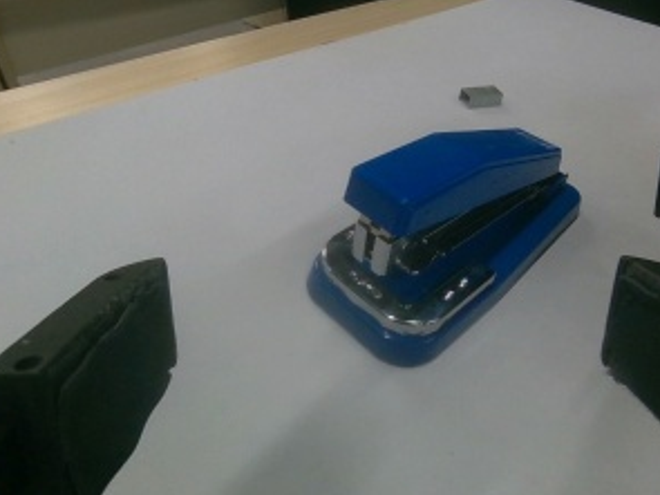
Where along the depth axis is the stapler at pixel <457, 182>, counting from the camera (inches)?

5.9 inches.

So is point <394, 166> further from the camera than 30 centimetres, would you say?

No.

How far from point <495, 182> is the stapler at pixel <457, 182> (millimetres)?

27 millimetres.

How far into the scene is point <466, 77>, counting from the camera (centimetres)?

33.5 centimetres.

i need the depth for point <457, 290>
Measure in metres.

0.168 metres.

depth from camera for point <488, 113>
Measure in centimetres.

29.8 centimetres.

